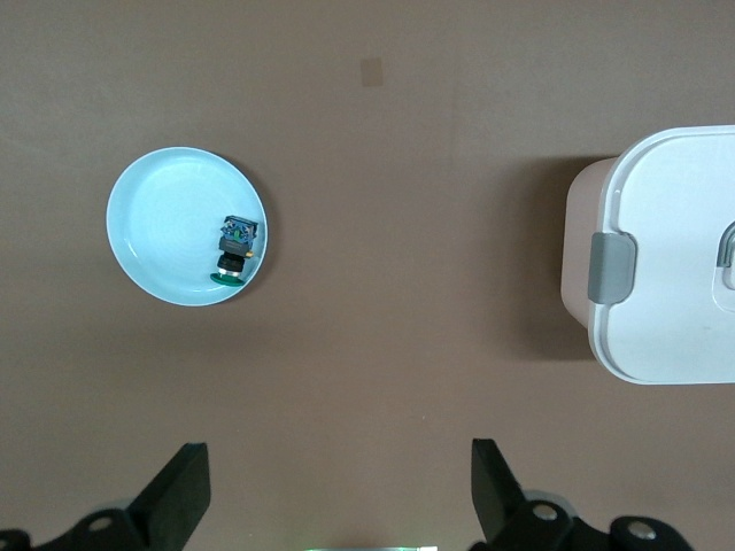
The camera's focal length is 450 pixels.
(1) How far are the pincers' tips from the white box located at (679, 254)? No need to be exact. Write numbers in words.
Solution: thirty-seven centimetres
